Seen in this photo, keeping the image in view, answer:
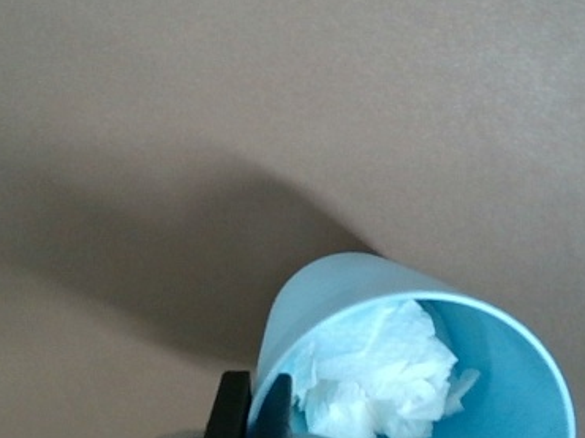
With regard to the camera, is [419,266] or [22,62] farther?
[419,266]

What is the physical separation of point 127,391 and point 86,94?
0.108 metres

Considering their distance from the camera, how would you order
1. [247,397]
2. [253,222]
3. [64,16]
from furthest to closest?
[253,222], [64,16], [247,397]

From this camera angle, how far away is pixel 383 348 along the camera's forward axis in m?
0.182

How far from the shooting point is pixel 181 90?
0.191 m

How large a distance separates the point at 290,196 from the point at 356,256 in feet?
0.097

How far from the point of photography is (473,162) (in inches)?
8.06

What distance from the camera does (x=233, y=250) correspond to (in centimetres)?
21.0

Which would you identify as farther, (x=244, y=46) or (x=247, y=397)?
(x=244, y=46)

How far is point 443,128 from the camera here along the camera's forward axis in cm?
20.0

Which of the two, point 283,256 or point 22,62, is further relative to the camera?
point 283,256

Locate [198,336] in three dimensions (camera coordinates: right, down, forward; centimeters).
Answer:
(-3.3, 4.2, 22.0)

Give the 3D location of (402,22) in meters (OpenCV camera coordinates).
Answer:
(0.034, -0.061, 0.188)

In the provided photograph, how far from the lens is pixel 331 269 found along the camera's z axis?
0.192 m

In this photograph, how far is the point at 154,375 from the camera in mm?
224

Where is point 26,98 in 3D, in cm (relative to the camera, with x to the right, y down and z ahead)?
(-8.3, -3.7, 18.9)

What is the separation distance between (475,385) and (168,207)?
111 millimetres

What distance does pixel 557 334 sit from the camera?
0.228m

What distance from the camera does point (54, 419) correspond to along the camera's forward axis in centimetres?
22.7

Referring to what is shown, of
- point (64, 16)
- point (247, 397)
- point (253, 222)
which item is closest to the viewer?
point (247, 397)

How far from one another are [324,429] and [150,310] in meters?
0.074

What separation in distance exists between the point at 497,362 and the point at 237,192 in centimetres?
9.5

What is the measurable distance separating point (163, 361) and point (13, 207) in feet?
0.244
